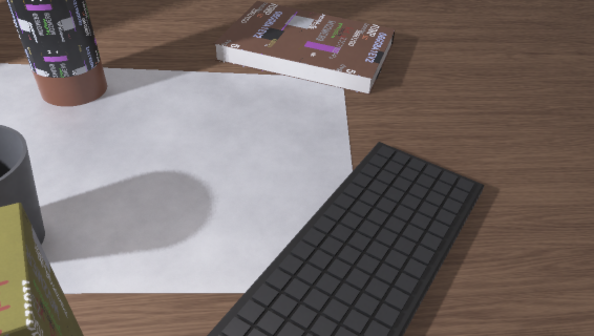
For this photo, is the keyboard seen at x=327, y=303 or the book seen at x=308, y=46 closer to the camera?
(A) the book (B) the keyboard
(B) the keyboard
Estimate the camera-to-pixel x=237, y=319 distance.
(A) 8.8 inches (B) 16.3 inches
(B) 16.3 inches
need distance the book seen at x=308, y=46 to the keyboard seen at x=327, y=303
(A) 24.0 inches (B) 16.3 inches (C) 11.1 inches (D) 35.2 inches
(B) 16.3 inches
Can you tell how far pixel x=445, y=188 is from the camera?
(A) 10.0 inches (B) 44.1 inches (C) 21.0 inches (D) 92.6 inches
(C) 21.0 inches
